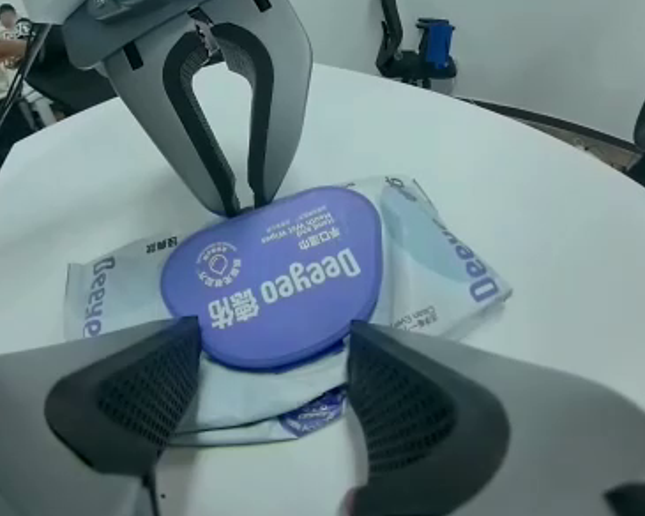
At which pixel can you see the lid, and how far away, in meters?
(278, 276), 0.131 meters

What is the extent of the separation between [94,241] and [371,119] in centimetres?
30.0

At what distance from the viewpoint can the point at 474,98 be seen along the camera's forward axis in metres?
2.009

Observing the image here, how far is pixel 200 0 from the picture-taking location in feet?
0.224

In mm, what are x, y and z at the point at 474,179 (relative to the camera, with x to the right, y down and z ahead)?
(134, -61, 215)

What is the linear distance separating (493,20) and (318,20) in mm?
1491

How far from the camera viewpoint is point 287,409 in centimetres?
11.2

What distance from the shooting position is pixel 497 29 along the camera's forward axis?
4.896 feet

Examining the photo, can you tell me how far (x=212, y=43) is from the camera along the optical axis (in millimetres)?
93

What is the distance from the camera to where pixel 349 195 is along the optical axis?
5.82 inches

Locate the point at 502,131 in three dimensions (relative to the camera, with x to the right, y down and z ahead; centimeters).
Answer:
(21.1, -12.9, 25.9)

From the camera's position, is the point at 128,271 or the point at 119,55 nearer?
the point at 119,55

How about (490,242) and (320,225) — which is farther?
(490,242)

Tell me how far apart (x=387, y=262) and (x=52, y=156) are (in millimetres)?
431

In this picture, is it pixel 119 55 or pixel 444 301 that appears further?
pixel 444 301

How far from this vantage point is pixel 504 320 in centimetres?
14.1

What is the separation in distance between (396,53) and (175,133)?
82.72 inches

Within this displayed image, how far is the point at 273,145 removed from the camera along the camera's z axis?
12.7cm
